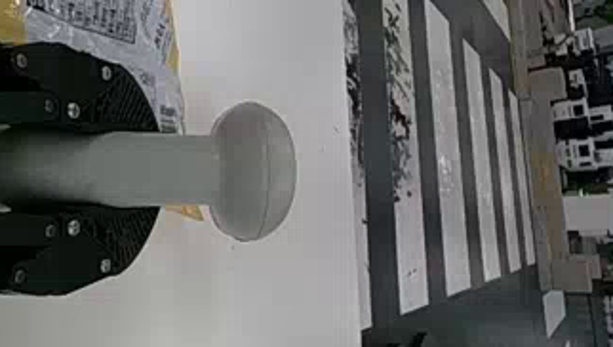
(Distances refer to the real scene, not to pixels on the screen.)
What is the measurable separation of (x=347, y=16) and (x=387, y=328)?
164.7cm

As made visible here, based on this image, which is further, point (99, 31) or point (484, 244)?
point (484, 244)

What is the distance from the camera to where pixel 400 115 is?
2590 mm

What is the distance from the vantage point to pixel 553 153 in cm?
700.9

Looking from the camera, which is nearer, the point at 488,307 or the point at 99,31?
the point at 99,31

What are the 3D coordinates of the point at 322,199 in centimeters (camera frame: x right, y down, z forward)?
(1.8, 3.0, 49.4)

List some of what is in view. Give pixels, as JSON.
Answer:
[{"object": "scanner", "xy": [252, 170]}]

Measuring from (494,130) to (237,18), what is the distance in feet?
15.038

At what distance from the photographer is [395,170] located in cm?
243.7

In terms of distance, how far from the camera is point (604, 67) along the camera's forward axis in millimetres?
8221

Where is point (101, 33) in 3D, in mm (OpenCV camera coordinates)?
(-125, -86, 244)

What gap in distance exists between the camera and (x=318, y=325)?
0.465 metres

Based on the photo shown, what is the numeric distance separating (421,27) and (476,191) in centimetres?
153.4

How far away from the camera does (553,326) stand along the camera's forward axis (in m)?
6.092

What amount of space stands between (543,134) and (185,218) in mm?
7475

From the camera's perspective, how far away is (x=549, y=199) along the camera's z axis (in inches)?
253.57

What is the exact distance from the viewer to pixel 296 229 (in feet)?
1.472

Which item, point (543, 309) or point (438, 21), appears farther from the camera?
point (543, 309)
